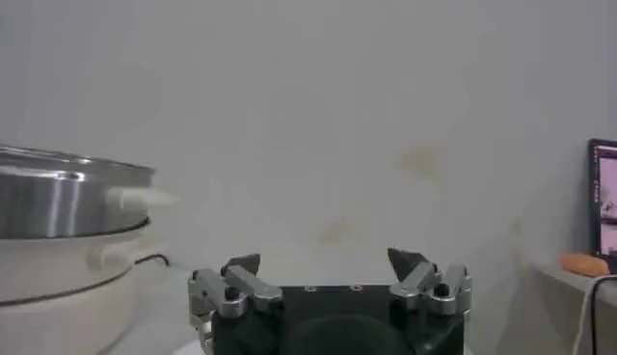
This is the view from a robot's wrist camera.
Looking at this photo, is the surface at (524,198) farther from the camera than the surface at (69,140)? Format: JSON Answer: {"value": false}
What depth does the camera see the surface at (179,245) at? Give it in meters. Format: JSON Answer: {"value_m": 0.717}
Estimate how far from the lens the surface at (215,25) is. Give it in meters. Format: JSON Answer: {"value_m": 0.723}
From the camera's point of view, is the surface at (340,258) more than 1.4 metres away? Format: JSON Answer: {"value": false}
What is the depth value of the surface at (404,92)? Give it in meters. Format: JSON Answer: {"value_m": 0.666}
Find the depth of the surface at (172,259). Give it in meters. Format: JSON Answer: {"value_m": 0.713}
